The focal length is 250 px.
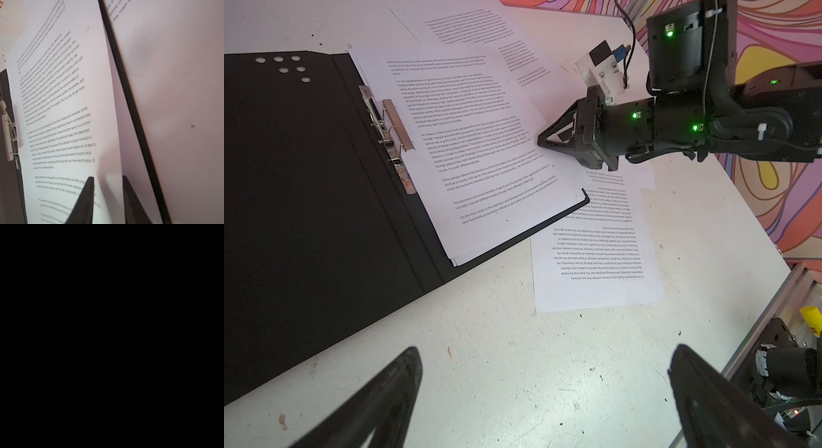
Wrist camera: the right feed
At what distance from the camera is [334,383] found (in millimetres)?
224

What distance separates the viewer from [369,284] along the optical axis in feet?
0.83

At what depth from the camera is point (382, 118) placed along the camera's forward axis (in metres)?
0.32

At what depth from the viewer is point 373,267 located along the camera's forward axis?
0.26 meters

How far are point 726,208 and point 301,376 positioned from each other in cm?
67.7

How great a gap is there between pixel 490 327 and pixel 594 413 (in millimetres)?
146

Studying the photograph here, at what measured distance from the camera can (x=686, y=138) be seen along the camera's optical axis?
0.26m

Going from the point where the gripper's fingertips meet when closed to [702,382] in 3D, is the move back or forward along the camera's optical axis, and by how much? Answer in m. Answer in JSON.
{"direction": "back", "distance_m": 0.025}

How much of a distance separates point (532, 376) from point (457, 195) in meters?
0.21

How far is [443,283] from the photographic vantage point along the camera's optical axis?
0.901ft

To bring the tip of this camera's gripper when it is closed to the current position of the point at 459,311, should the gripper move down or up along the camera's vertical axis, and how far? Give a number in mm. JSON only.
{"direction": "down", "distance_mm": 37}

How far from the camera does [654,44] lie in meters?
0.23

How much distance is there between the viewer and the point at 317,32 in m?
0.34

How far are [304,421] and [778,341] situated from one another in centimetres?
62.3

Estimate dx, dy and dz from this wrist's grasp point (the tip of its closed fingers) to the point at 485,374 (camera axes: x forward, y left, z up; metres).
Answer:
(0.164, 0.043, -0.092)

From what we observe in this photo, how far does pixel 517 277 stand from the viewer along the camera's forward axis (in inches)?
11.95

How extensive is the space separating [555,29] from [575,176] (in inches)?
13.41

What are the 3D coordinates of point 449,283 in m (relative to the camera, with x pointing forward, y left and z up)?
(0.278, 0.078, -0.060)

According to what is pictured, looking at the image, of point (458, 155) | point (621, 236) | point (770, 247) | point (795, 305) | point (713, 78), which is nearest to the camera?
point (713, 78)

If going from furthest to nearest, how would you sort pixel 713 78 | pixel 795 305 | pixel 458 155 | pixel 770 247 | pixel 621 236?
pixel 770 247 → pixel 795 305 → pixel 621 236 → pixel 458 155 → pixel 713 78

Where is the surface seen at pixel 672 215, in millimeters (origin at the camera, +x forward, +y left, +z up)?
(432, -272, 15)

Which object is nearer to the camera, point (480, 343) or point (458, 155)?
point (480, 343)

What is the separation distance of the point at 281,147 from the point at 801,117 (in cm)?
48.2

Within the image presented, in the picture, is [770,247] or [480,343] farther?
[770,247]

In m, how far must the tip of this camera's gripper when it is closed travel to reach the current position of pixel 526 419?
0.21

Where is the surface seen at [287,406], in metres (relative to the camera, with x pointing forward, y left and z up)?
(0.212, 0.181, -0.132)

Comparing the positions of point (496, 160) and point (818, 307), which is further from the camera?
point (818, 307)
